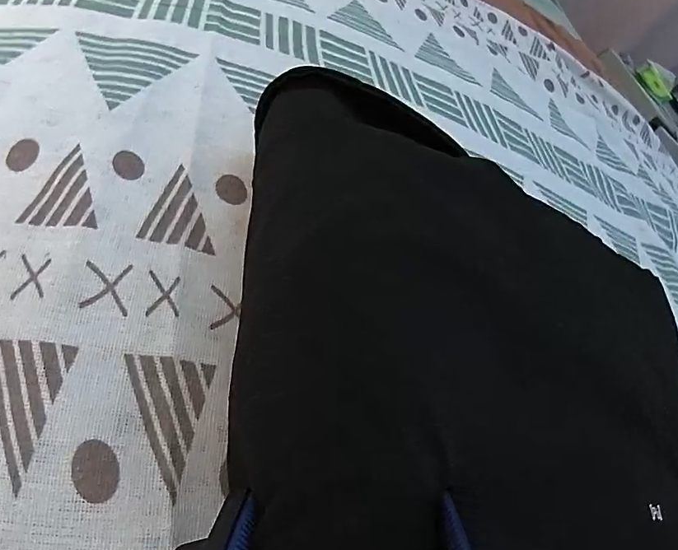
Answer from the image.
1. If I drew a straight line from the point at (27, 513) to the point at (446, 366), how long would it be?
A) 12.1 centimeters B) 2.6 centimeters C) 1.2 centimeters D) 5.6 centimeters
A) 12.1 centimeters
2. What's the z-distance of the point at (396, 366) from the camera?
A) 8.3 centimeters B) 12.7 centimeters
B) 12.7 centimeters
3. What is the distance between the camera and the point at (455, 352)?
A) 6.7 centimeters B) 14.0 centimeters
B) 14.0 centimeters
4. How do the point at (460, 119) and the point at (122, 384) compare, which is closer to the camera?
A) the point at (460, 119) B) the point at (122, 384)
B) the point at (122, 384)
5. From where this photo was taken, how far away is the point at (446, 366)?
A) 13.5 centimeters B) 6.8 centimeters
A) 13.5 centimeters
